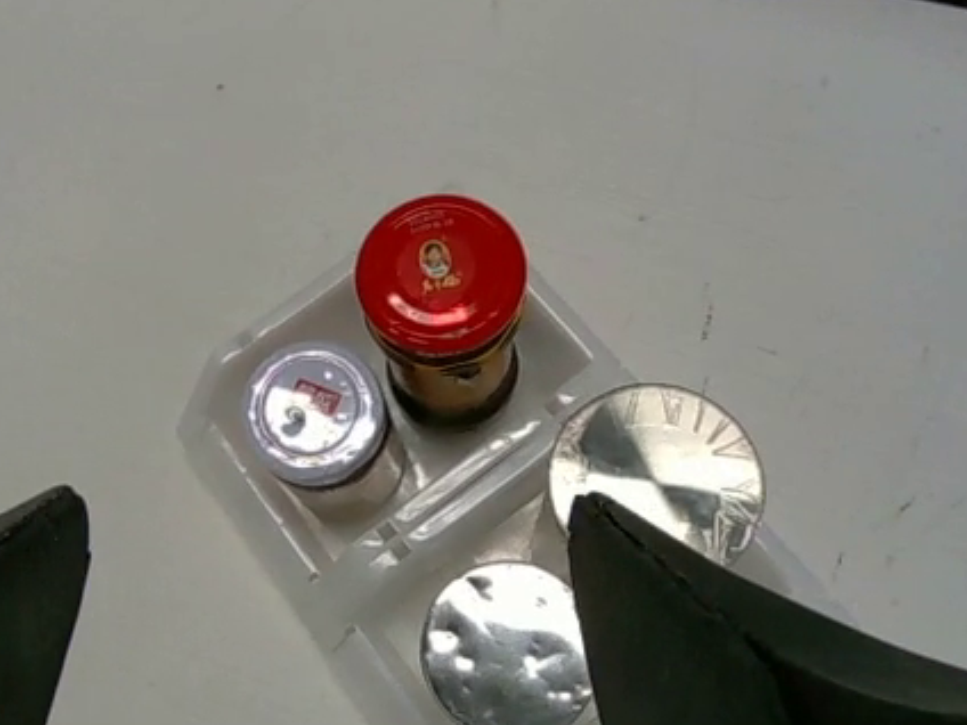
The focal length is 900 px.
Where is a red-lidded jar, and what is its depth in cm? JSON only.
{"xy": [443, 263], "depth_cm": 34.2}
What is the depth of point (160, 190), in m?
0.532
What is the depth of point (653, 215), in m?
0.485
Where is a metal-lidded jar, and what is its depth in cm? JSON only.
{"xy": [315, 416], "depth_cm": 37.5}
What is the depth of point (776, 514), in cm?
43.2
